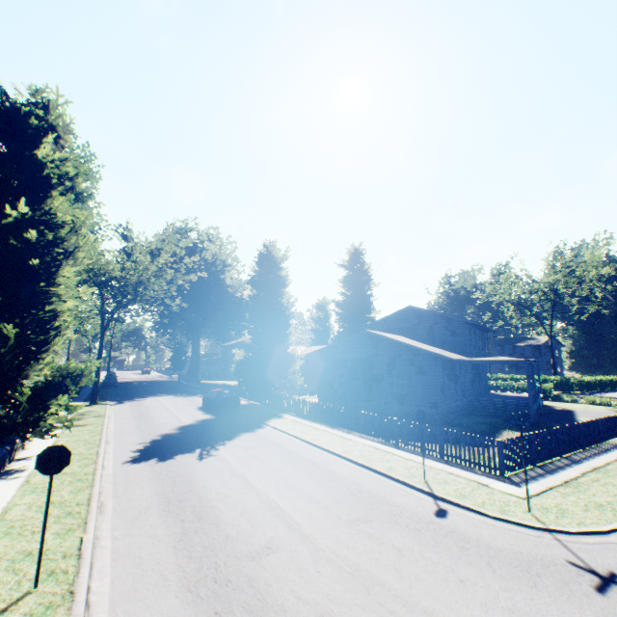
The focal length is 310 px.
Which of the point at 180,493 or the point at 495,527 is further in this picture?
the point at 180,493

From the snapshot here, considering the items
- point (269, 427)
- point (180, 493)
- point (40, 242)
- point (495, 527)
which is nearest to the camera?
point (495, 527)

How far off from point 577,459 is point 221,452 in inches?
606

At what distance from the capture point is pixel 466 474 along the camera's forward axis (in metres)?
11.1

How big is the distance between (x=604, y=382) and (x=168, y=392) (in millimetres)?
69572

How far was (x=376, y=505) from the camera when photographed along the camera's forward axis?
8.84m

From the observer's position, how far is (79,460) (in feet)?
39.8

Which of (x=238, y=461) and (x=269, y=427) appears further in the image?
(x=269, y=427)

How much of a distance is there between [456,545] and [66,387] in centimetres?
1549

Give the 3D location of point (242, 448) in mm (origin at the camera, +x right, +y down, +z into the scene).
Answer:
(-3086, 6554, 14414)

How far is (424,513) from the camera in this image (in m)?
8.44

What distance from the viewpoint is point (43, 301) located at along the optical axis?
12.7 m

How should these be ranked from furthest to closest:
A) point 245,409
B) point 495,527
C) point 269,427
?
point 245,409 > point 269,427 > point 495,527

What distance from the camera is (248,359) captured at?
2723 centimetres

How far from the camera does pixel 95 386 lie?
89.8ft

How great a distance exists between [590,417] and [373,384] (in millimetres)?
17440

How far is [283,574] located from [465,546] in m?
4.09

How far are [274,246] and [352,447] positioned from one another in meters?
22.3

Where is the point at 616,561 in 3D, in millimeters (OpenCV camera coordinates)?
(6400, 5258, 6410)

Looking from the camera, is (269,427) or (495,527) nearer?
(495,527)

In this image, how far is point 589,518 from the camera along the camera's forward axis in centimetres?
806

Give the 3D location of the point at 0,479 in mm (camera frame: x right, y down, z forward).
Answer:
(-10101, 5612, 10117)

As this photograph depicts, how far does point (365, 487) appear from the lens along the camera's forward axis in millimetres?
10148
